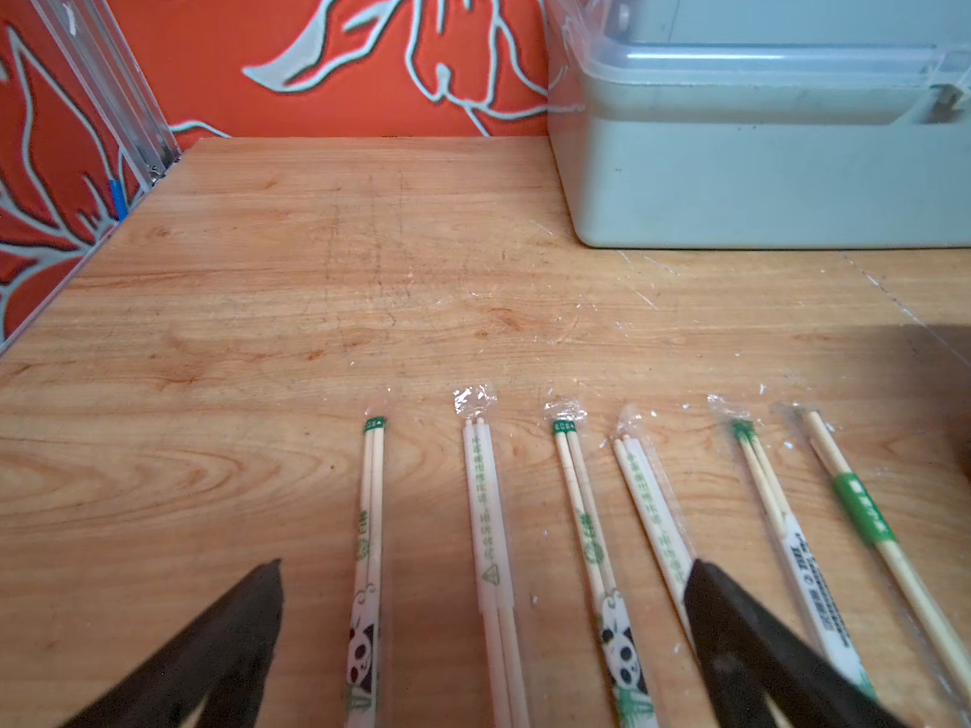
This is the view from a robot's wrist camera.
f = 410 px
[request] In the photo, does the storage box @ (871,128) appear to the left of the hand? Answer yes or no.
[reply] no
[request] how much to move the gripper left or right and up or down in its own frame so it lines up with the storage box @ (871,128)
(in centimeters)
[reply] right: 20.8 and up: 8.8
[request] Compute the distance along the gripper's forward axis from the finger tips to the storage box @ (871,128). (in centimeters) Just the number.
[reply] 18.1
